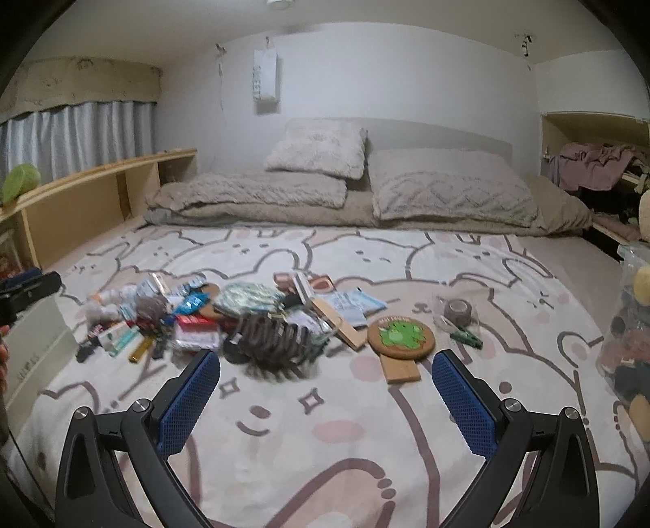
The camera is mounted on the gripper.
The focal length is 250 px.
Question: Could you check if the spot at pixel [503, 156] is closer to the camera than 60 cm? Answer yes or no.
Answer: No

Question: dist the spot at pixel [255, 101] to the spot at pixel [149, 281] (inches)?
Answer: Around 42.1 in, point to point.

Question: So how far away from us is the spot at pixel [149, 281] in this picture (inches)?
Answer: Close to 15.8 in.

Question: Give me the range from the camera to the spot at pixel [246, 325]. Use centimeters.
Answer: Depth: 28.8 cm.

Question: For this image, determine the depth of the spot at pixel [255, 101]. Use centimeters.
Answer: Somewhere near 98.8 cm.

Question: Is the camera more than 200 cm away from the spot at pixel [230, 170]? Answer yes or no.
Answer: No

